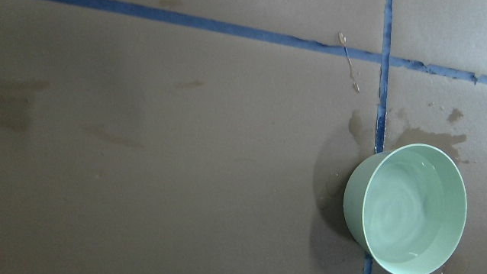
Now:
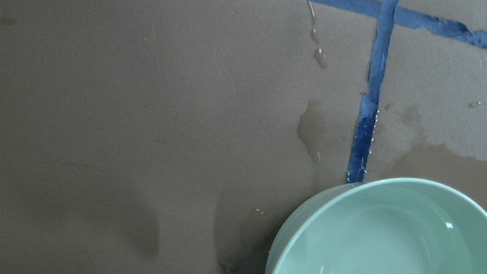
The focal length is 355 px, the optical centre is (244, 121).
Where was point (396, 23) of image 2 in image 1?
[390, 65]
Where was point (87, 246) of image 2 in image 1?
[251, 204]
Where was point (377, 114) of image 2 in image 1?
[386, 115]
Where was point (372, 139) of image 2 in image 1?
[384, 128]
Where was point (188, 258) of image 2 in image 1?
[302, 204]
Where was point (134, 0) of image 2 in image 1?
[262, 65]
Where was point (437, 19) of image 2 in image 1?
[408, 60]
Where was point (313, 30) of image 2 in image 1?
[351, 73]
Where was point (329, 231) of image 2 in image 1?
[371, 180]
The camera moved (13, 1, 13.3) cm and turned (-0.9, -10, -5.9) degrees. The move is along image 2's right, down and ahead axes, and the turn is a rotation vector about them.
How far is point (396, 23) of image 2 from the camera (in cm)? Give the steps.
In image 1: (390, 65)
Lens distortion: small
With the camera's turn undone = (390, 65) rotated by (0.9, 10, 5.9) degrees = (475, 74)
Disparity in x = 475 − 396 = 79 px
Pixels from centre = 475 − 244 = 231 px
Depth = (focal length × move right − pixels from centre × move ahead) / disparity = (355 × 13 − 231 × 13.3) / 79 = (4615 − 3072.3) / 79 = 1542.7 / 79 = 19.5 cm
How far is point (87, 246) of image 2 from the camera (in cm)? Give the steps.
In image 1: (251, 204)
Lens distortion: small
With the camera's turn undone = (251, 204) rotated by (0.9, 10, 5.9) degrees = (305, 203)
Disparity in x = 305 − 87 = 218 px
Pixels from centre = 305 − 244 = 61 px
Depth = (focal length × move right − pixels from centre × move ahead) / disparity = (355 × 13 − 61 × 13.3) / 218 = (4615 − 811.3) / 218 = 3803.7 / 218 = 17.4 cm
